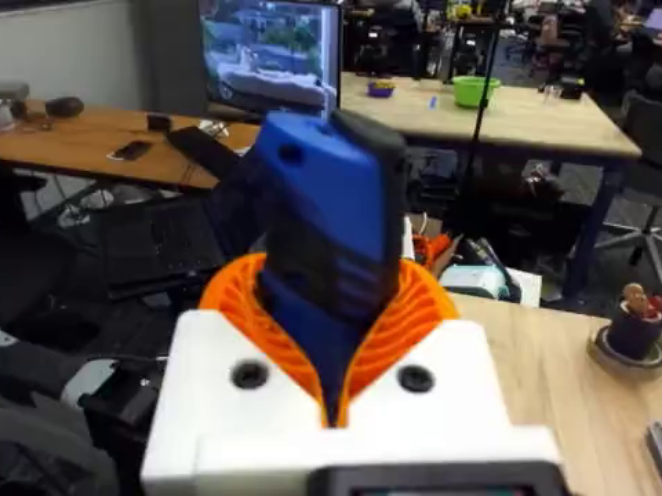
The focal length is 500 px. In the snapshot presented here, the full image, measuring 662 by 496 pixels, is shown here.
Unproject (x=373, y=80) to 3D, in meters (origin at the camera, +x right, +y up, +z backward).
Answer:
(0.233, 0.940, -2.816)

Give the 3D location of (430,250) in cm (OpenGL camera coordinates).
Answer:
(24.8, -0.5, -126.5)

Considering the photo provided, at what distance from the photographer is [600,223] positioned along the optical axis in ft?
7.80

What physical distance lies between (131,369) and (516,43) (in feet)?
22.93

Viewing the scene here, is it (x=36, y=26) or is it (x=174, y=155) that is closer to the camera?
(x=174, y=155)

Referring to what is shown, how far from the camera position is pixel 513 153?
2282 mm

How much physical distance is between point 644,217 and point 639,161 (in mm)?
1183

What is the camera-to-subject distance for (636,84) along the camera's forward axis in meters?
5.18

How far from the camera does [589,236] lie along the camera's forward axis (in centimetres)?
241.2

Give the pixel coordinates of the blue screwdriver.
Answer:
(324,207)

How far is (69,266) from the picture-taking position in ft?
5.60

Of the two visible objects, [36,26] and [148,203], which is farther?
[36,26]

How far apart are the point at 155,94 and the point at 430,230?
2.66 metres

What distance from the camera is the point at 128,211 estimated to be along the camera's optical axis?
1.19 metres

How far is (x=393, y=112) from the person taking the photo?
244.4 cm

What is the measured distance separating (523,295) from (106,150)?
1.39 metres

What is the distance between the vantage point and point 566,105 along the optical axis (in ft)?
9.16

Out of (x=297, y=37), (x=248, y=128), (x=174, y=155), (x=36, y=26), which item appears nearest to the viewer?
(x=297, y=37)
